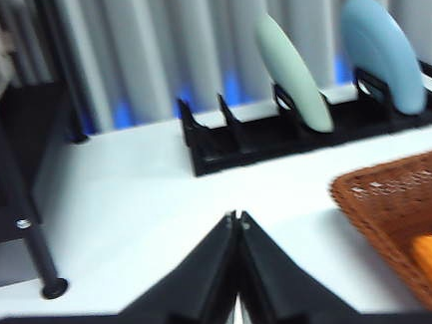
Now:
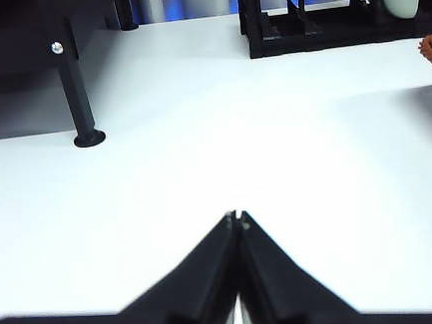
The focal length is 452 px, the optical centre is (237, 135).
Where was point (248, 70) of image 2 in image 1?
[193, 190]
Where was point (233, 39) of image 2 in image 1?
[178, 151]
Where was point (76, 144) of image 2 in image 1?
[43, 295]
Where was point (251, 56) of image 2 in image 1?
[195, 173]
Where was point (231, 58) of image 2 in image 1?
[177, 176]
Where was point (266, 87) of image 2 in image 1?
[209, 211]
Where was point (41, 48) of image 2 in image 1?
[8, 223]
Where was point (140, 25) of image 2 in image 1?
[90, 136]
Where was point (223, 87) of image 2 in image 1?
[171, 213]
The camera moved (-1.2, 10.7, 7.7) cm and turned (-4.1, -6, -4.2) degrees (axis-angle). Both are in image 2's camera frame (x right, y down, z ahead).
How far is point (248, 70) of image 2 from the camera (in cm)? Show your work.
Same point in image 1: (193, 190)
Lens distortion: small
Without the rotation = (193, 190) rotated by (4.1, 6, 4.2) degrees = (238, 156)
Disparity in y = 156 − 70 = 86 px
Pixels from centre = 156 − 135 = 21 px
Depth = (focal length × move down − pixels from centre × move ahead) / disparity = (452 × 10.7 − 21 × 7.7) / 86 = (4836.4 − 161.7) / 86 = 4674.7 / 86 = 54.4 cm
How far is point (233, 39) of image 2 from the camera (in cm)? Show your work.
Same point in image 1: (178, 151)
Lens distortion: small
Without the rotation = (178, 151) rotated by (4.1, 6, 4.2) degrees = (226, 116)
Disparity in y = 116 − 39 = 77 px
Pixels from centre = 116 − 135 = -19 px
Depth = (focal length × move down − pixels from centre × move ahead) / disparity = (452 × 10.7 − (-19) × 7.7) / 77 = (4836.4 − (-146.3)) / 77 = 4982.7 / 77 = 64.7 cm
